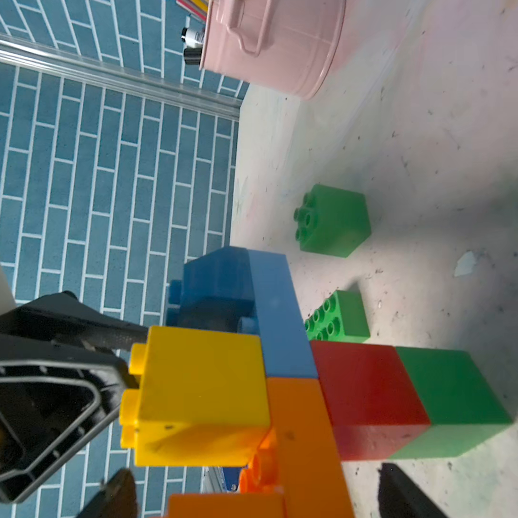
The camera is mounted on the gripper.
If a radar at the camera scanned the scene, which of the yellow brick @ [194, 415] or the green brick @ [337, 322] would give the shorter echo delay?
The yellow brick

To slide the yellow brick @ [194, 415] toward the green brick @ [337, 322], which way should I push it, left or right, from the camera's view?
Right

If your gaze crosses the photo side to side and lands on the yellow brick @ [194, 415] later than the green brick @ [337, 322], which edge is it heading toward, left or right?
Left

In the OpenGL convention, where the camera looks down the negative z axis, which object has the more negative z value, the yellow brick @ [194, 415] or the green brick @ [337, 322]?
The green brick

